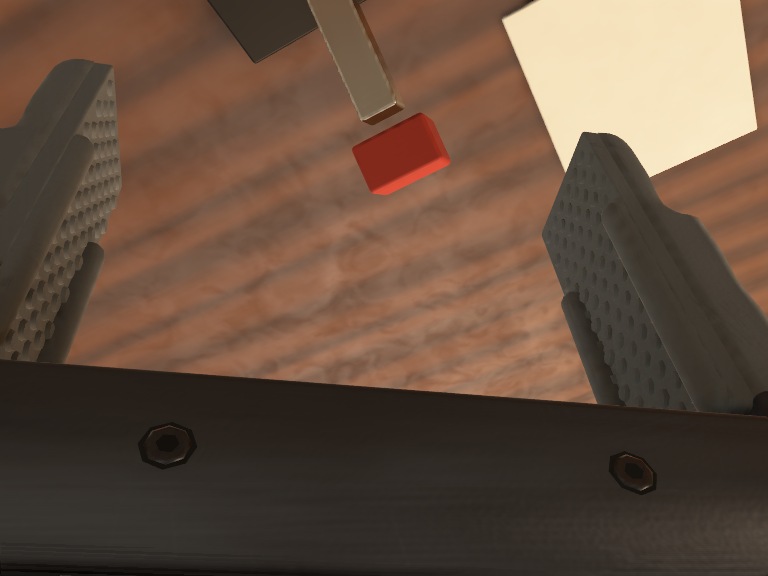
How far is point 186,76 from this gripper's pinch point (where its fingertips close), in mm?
300

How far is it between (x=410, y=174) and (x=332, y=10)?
0.077 meters

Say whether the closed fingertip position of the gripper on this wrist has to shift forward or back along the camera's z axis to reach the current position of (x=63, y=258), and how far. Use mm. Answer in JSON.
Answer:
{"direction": "back", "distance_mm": 39}

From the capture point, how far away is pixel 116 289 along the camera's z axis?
0.530 m

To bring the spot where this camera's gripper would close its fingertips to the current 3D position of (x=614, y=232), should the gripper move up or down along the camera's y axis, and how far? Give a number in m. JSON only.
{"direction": "down", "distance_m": 0.018}

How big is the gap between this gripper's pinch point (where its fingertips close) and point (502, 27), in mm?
303

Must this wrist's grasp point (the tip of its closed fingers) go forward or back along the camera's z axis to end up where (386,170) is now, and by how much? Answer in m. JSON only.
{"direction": "forward", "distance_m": 0.143}

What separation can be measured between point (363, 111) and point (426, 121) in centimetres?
2.8

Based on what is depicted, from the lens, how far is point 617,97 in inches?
18.00

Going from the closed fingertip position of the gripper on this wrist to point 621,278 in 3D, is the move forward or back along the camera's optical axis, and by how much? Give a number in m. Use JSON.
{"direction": "back", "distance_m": 0.026}

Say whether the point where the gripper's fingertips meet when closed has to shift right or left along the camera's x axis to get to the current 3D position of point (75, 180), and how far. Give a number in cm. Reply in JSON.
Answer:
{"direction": "left", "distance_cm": 4.0}

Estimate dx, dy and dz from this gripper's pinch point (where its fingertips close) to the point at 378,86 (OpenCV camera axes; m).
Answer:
(0.005, -0.056, 0.144)

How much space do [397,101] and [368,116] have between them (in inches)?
0.54

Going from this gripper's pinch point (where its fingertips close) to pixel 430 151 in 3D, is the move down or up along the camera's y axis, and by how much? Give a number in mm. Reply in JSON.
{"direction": "up", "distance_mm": 28}

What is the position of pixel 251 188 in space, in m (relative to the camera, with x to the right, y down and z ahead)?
(-0.090, -0.068, 0.478)

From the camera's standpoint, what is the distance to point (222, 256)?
51.9 cm

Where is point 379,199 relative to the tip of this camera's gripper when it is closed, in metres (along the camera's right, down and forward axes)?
(0.004, -0.035, 0.347)

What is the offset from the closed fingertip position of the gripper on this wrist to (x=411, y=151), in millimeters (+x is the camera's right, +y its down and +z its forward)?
(19, -28, 139)

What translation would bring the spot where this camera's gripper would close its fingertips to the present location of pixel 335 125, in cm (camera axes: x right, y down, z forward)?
(-2.4, -7.6, 29.9)

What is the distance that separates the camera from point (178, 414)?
2.49 inches
